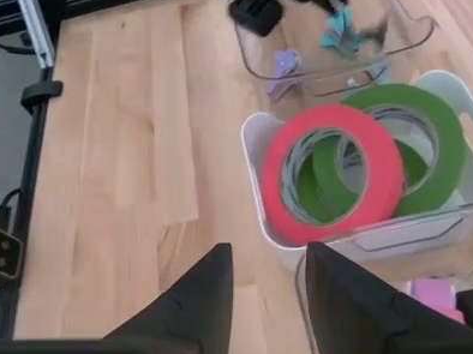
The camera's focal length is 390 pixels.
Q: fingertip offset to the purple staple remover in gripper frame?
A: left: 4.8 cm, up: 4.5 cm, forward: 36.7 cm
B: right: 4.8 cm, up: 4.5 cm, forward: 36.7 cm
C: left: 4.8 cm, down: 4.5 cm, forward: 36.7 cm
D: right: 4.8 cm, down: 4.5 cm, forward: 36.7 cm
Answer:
B
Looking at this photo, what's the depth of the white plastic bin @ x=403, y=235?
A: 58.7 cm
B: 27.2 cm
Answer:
B
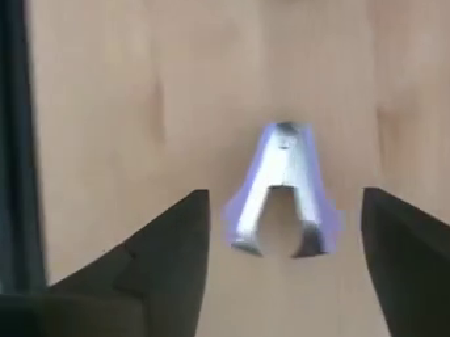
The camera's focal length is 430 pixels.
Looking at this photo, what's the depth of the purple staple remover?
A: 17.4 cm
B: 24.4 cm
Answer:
A
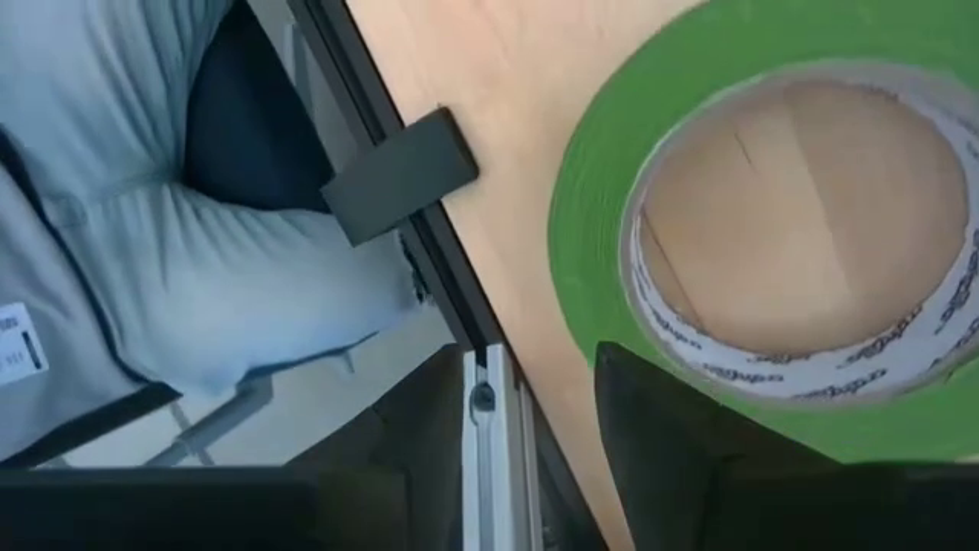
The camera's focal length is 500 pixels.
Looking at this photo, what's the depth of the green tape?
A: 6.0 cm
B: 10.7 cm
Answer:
B
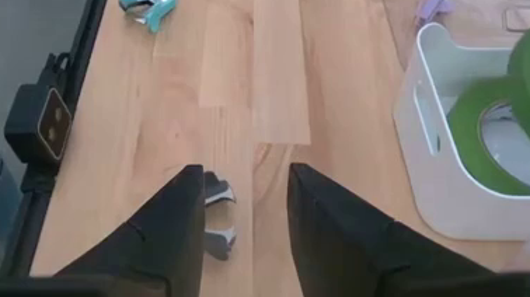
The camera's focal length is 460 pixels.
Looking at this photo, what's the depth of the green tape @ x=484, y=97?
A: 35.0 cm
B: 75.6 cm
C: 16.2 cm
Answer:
A
